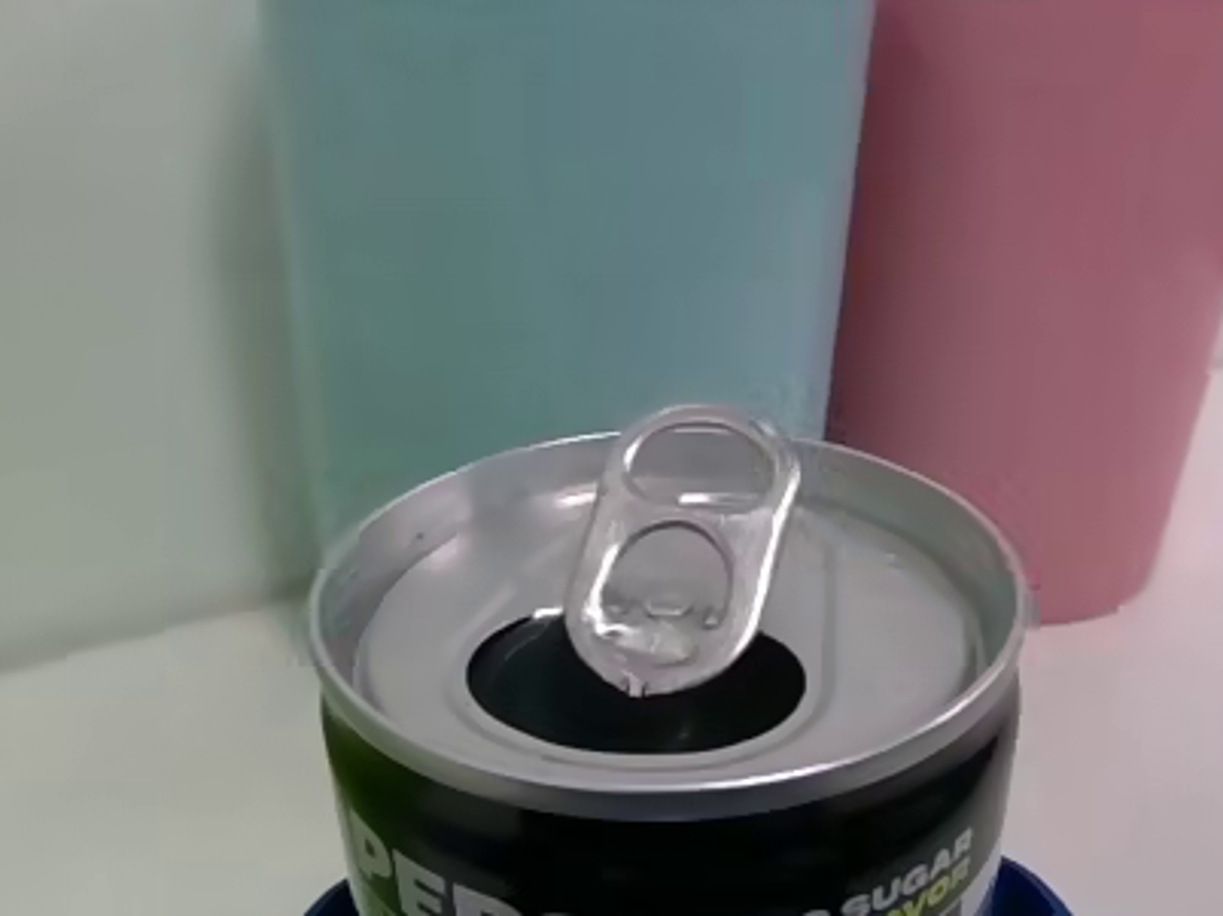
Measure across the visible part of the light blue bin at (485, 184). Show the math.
Actual span ≈ 13.8 cm
Opposite edges: (289, 228), (851, 168)
Span in pixels = √((851 − 289)² + (228 − 168)²) = 565 px
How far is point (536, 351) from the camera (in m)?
0.28
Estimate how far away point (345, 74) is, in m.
0.26
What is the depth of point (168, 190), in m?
0.35
